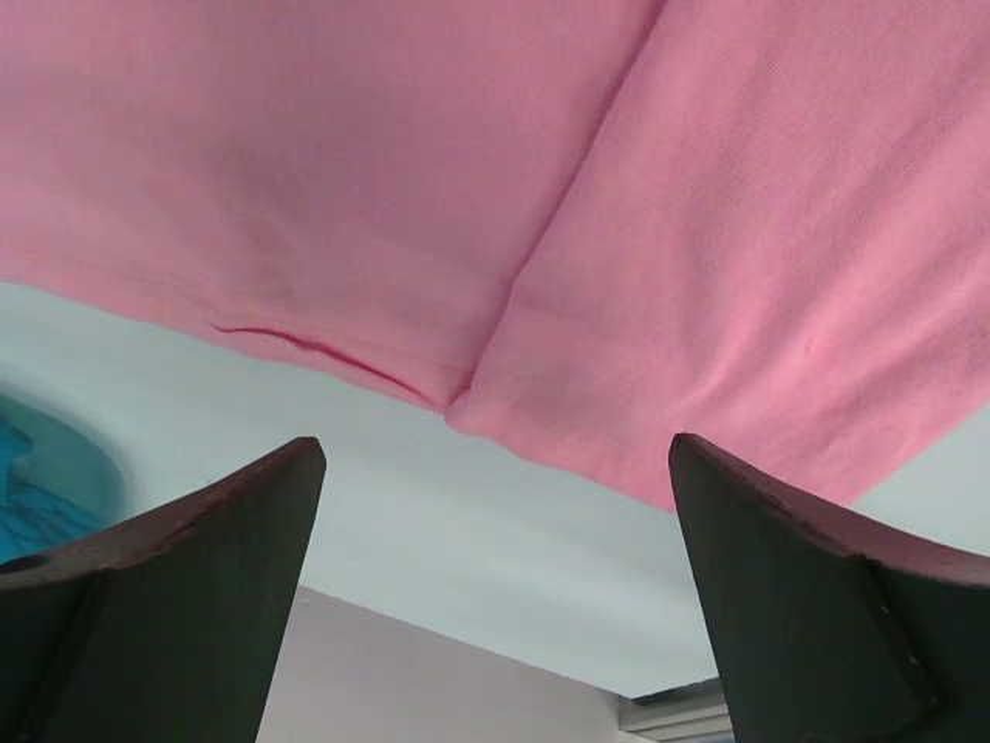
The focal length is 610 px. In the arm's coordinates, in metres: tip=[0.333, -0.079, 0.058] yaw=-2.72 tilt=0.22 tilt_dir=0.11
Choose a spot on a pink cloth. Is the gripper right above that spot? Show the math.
Pink cloth: at (590, 231)
Going straight down, the gripper lands at: (522, 334)
Gap right in the picture ≈ 0.016 m
Gap up in the picture ≈ 0.036 m
Picture right, in the arm's axes = (cos(yaw), sin(yaw)) = (cos(-2.72), sin(-2.72)) = (-0.912, -0.409)
Picture up, in the arm's axes = (-sin(yaw), cos(yaw)) = (0.409, -0.912)
Move = gap right × picture right + gap up × picture up = 0.016 × (-0.912, -0.409) + 0.036 × (0.409, -0.912) = (0.000, -0.039) m
Goal = tip + move = (0.333, -0.079) + (0.000, -0.039) = (0.333, -0.118) m
Length of the move = √(0.000² + (-0.039)²) = 0.039 m
Lined up (within 0.02 m)? 0.039 ≥ 0.02, so no
